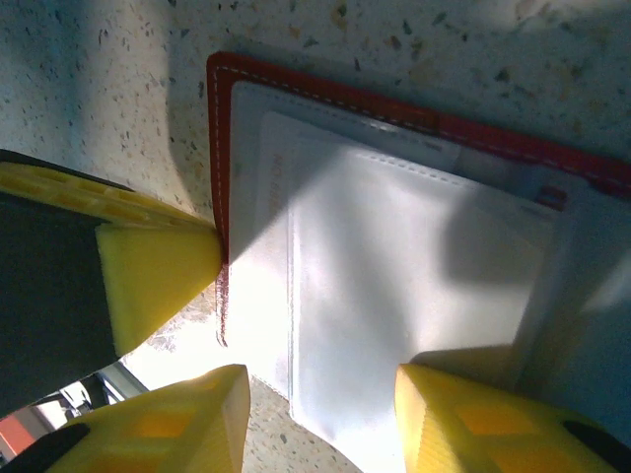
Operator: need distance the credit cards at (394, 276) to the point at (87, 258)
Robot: 6.9 centimetres
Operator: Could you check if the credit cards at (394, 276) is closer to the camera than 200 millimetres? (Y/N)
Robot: Y
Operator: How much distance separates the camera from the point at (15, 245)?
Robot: 8.1 centimetres
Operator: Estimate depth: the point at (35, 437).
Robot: 53.3 centimetres
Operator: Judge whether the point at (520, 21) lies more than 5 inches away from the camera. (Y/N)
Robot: N
